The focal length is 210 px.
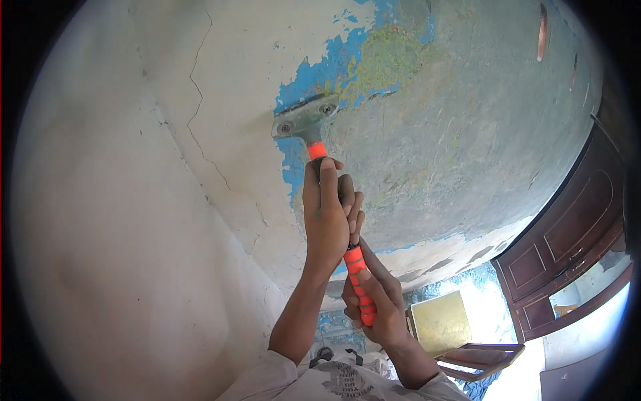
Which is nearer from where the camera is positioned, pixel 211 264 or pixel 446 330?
pixel 211 264

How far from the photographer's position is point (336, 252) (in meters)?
0.23

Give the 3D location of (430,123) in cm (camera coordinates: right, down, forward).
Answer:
(19.2, -15.4, 31.7)

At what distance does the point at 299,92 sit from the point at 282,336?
0.38 metres

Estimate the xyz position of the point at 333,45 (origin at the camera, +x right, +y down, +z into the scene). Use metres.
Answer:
(0.010, -0.210, 0.205)

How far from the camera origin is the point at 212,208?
395 millimetres

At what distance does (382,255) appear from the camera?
735 millimetres

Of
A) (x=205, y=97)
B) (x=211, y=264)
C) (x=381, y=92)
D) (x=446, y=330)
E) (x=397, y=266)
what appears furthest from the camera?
(x=446, y=330)

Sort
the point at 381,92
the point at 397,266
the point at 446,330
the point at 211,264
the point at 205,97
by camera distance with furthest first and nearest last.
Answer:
the point at 446,330, the point at 397,266, the point at 211,264, the point at 381,92, the point at 205,97

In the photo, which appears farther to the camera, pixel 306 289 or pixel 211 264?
pixel 211 264

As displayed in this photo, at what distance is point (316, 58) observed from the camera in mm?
216

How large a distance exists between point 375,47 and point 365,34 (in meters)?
0.02

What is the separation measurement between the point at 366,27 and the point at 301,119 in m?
0.16

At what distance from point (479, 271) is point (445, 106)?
6.505 ft

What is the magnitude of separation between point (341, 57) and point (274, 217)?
35.1cm

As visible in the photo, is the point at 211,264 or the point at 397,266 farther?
the point at 397,266

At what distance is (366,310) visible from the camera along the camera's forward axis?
243 mm

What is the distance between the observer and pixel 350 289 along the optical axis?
251 mm

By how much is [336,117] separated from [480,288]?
2.11 m

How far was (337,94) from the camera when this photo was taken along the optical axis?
0.837ft

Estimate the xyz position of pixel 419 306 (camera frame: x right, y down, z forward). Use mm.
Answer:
(585, 613, 1081)

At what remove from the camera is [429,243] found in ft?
2.41

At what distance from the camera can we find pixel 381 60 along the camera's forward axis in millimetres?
225
